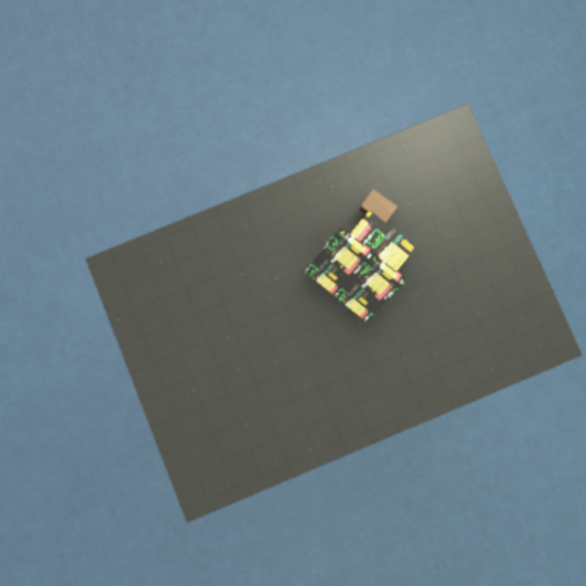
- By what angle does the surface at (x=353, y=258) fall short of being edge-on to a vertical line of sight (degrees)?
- about 52°
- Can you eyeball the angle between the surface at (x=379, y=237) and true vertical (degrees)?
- about 90°
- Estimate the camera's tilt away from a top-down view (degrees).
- about 4°
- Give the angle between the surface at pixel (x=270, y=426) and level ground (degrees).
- about 0°
